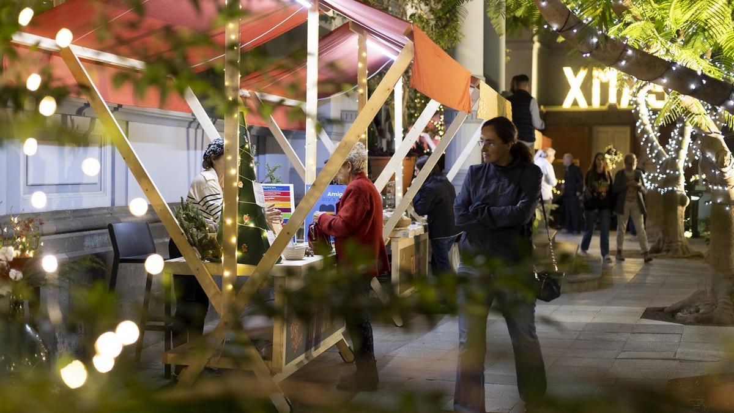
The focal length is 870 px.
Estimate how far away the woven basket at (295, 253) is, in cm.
589.5
